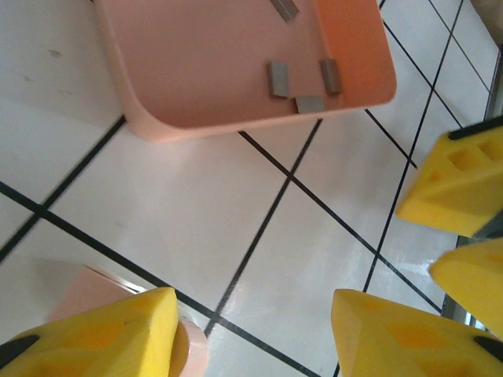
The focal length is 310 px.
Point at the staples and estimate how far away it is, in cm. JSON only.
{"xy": [277, 78], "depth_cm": 20.7}
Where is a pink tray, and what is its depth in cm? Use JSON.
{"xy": [196, 71], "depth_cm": 18.2}
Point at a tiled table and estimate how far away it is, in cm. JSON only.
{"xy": [236, 204], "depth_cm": 18.6}
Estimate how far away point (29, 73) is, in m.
0.140
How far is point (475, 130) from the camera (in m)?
0.128
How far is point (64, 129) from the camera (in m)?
0.144
